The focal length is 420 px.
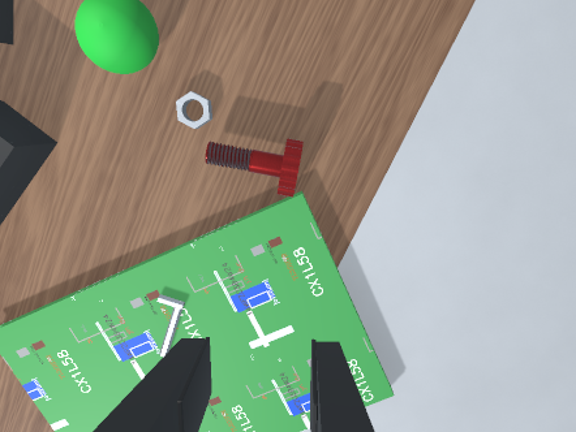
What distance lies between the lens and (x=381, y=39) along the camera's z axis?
0.706 ft

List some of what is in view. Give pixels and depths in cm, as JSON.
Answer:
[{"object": "hex key", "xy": [172, 322], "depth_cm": 23.8}, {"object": "nut", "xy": [183, 109], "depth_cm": 22.0}, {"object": "ball", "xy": [116, 31], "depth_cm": 18.6}, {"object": "book", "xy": [228, 298], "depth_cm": 23.8}, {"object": "bolt", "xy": [261, 162], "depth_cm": 21.0}]

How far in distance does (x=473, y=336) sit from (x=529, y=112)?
132 millimetres

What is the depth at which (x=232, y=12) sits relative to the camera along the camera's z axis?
8.44 inches

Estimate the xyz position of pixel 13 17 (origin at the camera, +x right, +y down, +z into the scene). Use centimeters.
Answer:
(-13.5, -9.8, 21.7)

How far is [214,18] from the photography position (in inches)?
8.48

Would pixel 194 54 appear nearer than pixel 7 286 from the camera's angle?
Yes

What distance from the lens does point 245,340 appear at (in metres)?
0.244

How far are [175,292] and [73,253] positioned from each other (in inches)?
2.48

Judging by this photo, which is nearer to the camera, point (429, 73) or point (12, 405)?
point (429, 73)

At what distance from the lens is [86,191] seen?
0.777 feet

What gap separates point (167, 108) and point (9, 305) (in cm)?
15.0

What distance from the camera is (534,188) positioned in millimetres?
230

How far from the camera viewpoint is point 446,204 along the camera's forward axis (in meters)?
0.234

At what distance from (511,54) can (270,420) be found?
9.71 inches

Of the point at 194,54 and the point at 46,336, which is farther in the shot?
the point at 46,336

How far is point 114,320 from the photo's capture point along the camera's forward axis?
243 mm

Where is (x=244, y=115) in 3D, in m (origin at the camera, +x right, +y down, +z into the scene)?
(-0.023, -0.053, 0.225)
